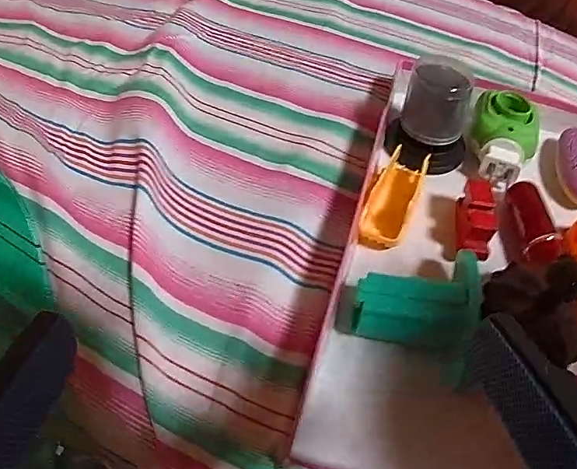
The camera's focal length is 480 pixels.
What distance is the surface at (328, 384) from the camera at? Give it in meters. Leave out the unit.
0.226
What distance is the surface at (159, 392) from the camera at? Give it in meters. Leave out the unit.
0.217
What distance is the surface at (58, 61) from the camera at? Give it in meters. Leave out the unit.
0.375
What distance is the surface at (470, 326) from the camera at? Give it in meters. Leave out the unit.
0.210
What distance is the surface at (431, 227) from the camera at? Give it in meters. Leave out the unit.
0.286
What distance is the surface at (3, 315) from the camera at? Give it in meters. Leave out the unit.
0.234
